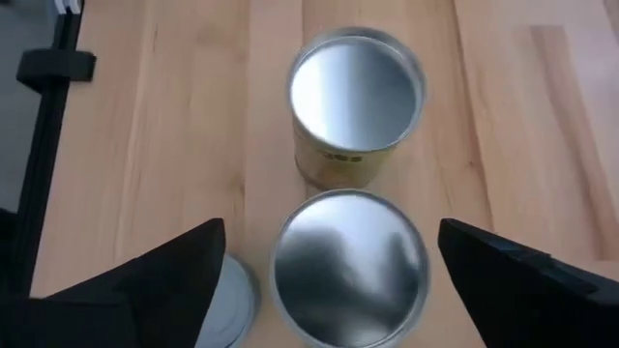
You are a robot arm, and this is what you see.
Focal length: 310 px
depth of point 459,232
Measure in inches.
4
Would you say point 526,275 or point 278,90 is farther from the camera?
point 278,90
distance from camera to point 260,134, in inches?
10
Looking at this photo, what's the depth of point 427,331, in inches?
8
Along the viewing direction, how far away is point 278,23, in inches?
11
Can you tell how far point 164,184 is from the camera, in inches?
9
